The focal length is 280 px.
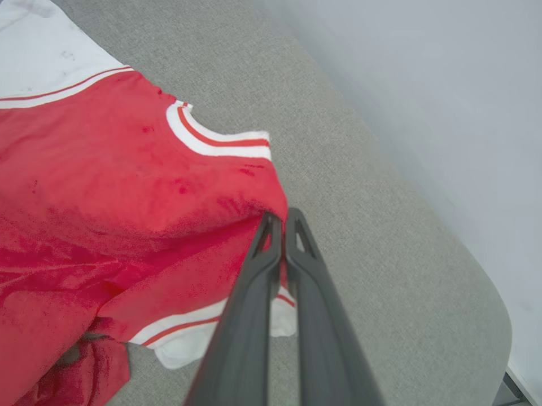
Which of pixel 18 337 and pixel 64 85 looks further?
pixel 64 85

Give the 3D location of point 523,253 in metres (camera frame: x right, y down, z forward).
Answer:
(0.462, 0.093, 0.477)

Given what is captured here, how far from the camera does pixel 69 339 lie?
0.192 meters

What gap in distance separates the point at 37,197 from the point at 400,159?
0.568 m

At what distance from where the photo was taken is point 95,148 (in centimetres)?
22.4

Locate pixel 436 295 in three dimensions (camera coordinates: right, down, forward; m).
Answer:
(0.207, 0.116, 0.336)

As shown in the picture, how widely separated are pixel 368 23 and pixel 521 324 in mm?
707

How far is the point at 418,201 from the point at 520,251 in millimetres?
294

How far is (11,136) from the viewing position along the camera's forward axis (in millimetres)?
217

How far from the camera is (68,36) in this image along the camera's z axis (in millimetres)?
265

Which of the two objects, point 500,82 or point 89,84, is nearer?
point 89,84

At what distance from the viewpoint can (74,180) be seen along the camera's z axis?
0.654ft

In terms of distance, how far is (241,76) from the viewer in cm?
31.7

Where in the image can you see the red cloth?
[88, 185]

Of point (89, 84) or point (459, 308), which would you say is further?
point (459, 308)

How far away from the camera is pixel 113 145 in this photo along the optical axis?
0.750 ft

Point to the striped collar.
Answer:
(213, 138)

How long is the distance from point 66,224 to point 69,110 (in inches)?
4.26

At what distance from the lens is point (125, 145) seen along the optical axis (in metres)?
0.231
